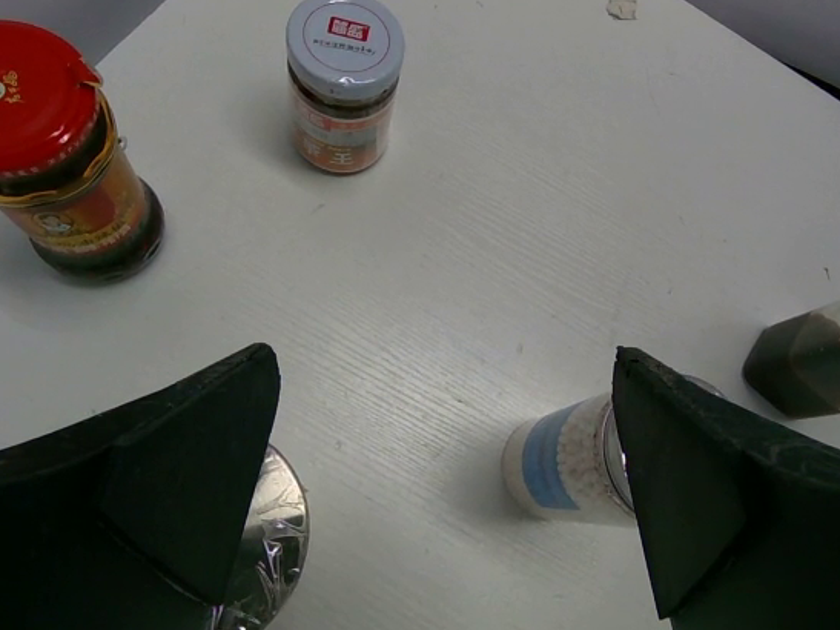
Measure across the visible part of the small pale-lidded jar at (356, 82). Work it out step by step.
Real size ≈ 5.6 cm
Edges: (291, 82), (396, 82)
Size in the image = 396 − 291 = 105 px
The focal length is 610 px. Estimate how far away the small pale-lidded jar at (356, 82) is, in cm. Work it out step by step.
Distance = focal length × real size ÷ size in the image = 610 × 5.6 ÷ 105 = 32.5 cm
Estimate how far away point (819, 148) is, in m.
0.497
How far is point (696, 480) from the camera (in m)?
0.095
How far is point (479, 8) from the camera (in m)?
0.460
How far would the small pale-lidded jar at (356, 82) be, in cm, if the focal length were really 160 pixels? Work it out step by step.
Distance = focal length × real size ÷ size in the image = 160 × 5.6 ÷ 105 = 8.5 cm
